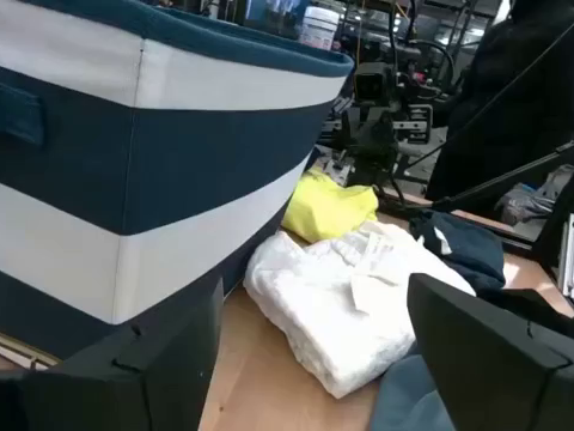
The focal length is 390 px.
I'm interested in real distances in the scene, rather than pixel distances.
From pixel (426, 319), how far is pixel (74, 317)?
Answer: 8.1 inches.
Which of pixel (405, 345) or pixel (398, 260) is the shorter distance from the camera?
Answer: Pixel (405, 345).
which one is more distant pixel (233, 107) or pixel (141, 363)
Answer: Pixel (233, 107).
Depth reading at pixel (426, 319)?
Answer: 3.8 inches.
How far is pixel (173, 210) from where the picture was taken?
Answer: 8.1 inches.
